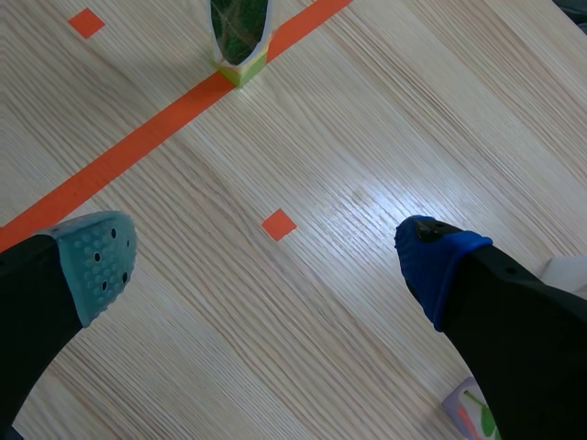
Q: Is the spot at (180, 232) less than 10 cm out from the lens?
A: nope
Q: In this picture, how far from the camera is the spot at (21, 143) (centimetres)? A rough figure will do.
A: Around 25 cm.
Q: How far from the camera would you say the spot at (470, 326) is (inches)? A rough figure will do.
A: Somewhere near 3 in.
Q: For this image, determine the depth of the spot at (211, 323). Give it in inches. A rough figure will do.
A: It's about 10 in away.
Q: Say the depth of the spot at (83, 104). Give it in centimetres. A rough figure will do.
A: Close to 26 cm.
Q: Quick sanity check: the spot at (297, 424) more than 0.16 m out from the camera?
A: yep
